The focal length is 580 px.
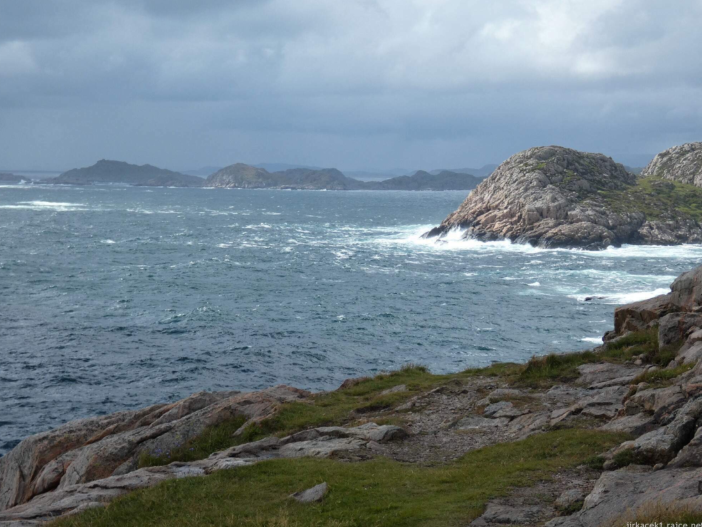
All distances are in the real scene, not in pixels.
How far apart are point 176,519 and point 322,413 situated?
10.1 m

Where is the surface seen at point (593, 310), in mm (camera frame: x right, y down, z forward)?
(22727, 4376, 54092)

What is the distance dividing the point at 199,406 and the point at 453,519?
14492 millimetres

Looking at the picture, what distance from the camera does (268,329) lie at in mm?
49334

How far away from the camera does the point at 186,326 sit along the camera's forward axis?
4962 cm

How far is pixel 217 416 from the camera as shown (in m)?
22.1

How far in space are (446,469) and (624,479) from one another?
4830 mm

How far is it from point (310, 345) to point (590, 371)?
1004 inches

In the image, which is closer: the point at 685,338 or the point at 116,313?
the point at 685,338

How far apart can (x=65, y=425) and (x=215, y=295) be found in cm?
3776

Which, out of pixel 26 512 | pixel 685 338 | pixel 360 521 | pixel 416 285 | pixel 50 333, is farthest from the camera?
pixel 416 285

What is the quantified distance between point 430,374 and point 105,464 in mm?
14937

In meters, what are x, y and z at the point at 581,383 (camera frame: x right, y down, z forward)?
(8.92, 4.64, 22.40)

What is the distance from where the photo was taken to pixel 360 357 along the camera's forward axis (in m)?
42.7

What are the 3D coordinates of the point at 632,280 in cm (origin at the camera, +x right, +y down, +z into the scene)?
(3208, 196, 6584)

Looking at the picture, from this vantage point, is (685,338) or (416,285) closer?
(685,338)

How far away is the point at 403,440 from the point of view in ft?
61.8

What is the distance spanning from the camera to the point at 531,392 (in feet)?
74.3

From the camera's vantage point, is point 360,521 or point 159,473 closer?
point 360,521

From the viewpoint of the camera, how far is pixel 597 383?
71.3 ft

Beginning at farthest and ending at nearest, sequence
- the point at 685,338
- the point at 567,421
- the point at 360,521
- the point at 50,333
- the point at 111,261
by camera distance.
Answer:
1. the point at 111,261
2. the point at 50,333
3. the point at 685,338
4. the point at 567,421
5. the point at 360,521

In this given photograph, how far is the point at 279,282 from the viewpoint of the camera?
6775 centimetres

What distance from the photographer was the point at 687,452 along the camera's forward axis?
1238 cm
